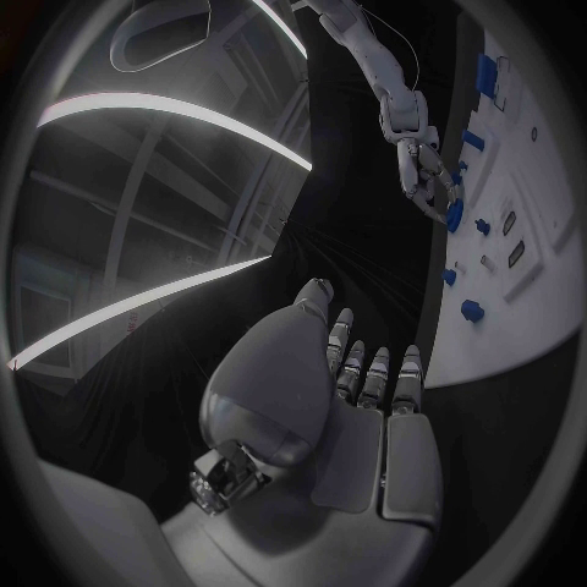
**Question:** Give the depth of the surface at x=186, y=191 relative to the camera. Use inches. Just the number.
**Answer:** 66.6

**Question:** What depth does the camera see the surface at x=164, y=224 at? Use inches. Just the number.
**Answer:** 65.4

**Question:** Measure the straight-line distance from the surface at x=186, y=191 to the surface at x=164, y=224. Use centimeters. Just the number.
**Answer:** 43.5

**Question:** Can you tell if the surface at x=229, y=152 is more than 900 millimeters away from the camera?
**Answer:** yes

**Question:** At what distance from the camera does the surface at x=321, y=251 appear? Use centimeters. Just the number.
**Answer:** 126.2

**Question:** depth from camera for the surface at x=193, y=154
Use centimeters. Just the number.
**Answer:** 169.3

